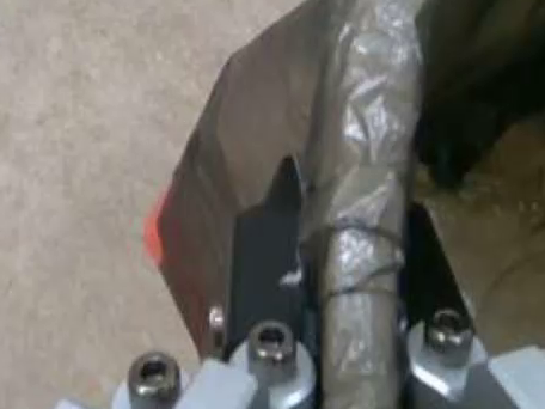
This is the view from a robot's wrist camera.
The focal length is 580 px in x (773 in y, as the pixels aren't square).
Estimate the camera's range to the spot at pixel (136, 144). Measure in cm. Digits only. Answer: 52.6
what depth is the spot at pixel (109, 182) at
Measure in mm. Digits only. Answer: 499
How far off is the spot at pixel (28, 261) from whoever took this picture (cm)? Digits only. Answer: 44.5
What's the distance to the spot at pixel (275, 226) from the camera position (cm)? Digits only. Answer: 12.4
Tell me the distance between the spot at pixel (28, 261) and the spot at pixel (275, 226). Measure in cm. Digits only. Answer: 37.3
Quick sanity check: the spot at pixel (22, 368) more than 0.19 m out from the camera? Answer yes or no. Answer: Yes.
